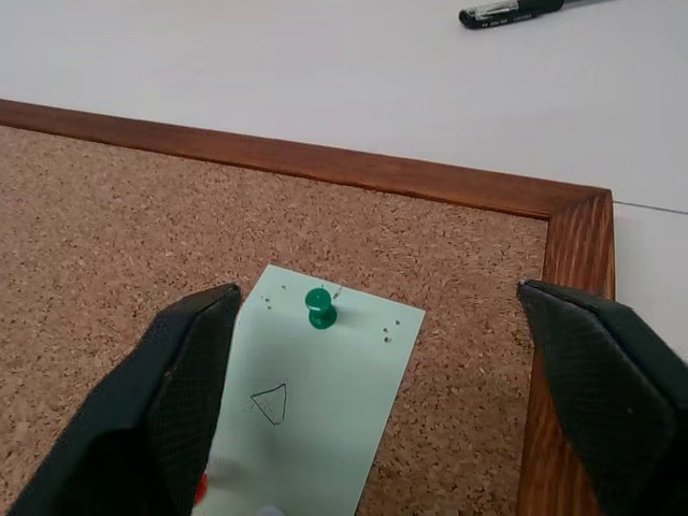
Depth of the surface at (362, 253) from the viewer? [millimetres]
132 mm.

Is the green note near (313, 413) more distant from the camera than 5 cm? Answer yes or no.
Yes.

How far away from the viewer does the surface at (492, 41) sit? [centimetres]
24.0 cm.

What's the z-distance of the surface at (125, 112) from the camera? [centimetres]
22.0 cm.

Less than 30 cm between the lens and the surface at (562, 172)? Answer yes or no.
Yes.

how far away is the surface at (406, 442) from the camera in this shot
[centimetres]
9.5 cm.

